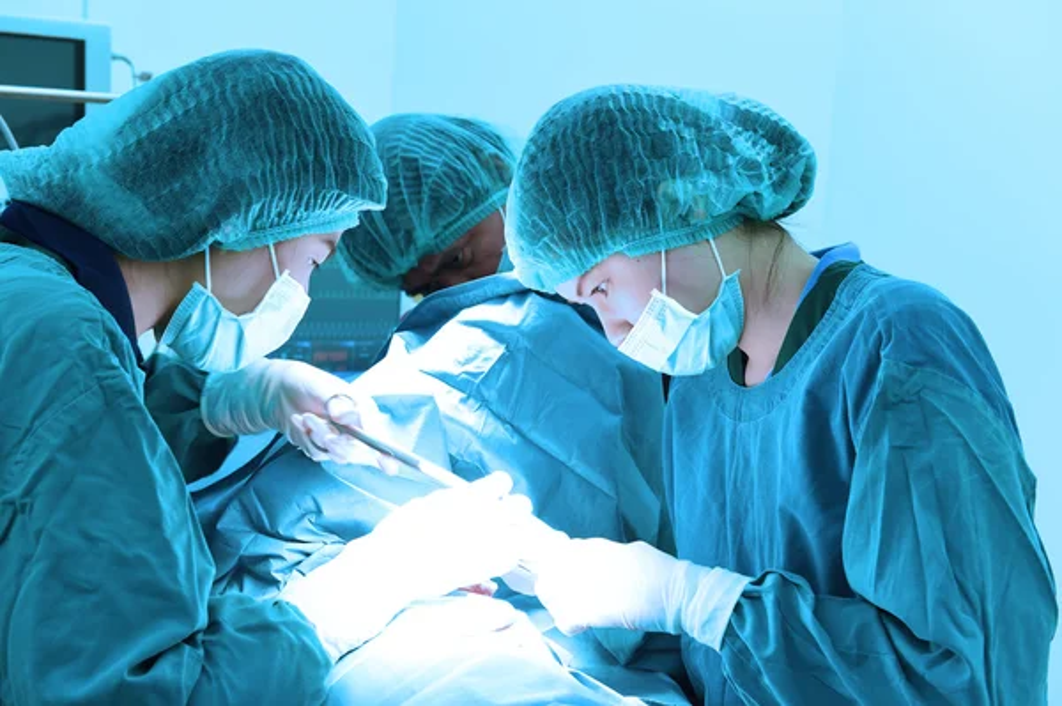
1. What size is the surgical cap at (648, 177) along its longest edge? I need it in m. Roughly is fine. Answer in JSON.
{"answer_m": 0.3}
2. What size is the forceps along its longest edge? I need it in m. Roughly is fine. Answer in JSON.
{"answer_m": 0.3}
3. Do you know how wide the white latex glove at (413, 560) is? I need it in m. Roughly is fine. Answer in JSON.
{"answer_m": 0.1}
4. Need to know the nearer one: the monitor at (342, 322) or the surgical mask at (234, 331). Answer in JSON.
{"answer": "surgical mask"}
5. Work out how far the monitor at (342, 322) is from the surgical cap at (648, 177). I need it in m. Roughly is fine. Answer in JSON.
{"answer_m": 0.9}
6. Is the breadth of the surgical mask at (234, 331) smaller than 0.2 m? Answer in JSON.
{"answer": true}
